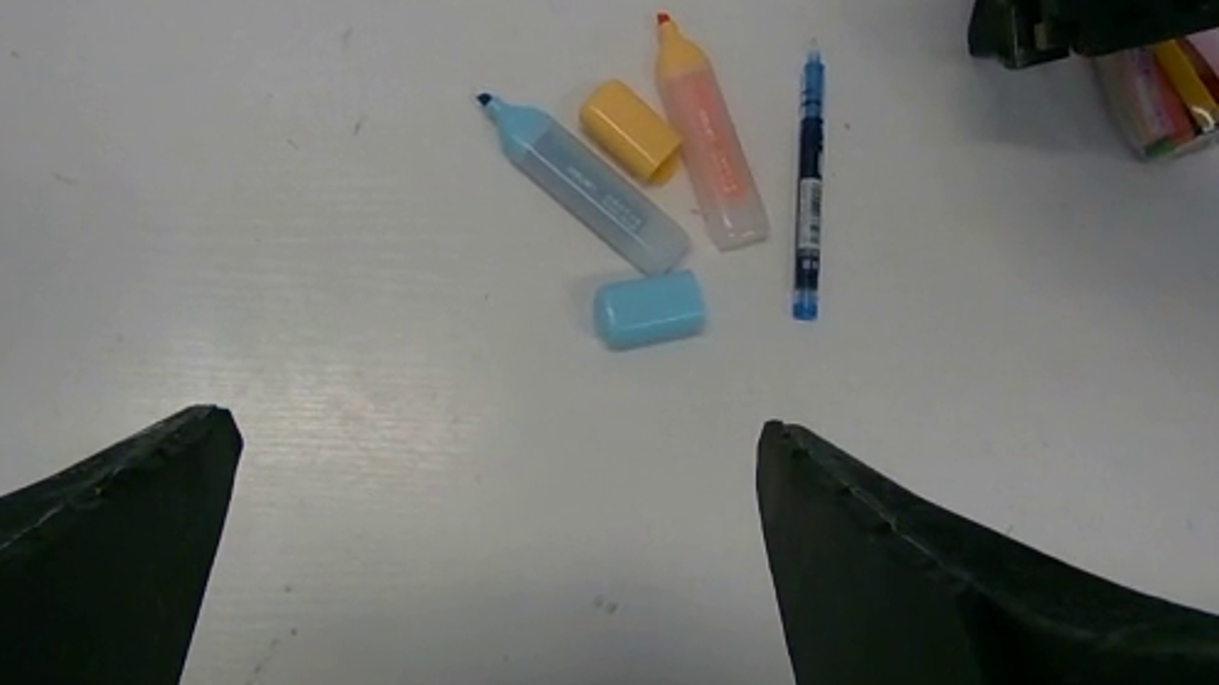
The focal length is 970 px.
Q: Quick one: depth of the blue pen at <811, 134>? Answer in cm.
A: 40.1 cm.
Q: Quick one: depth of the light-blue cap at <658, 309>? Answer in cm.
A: 37.1 cm.
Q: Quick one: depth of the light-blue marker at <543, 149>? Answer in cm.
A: 38.3 cm.
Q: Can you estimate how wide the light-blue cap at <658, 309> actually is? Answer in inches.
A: 1.0 in.
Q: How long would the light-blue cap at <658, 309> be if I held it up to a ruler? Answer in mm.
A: 43 mm.
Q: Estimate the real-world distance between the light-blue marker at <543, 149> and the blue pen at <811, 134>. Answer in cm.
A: 11.3 cm.
